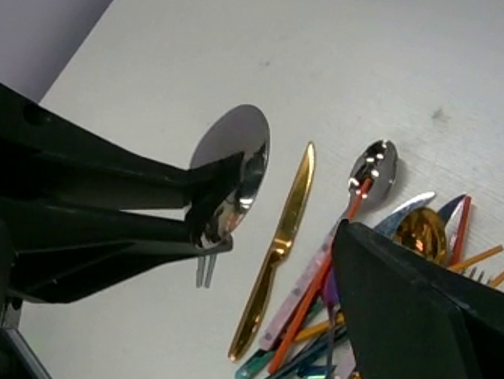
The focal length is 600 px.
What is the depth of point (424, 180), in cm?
51.0
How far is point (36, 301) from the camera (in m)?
0.236
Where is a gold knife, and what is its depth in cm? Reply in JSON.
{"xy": [291, 212], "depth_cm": 56.2}
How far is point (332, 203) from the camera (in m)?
0.546
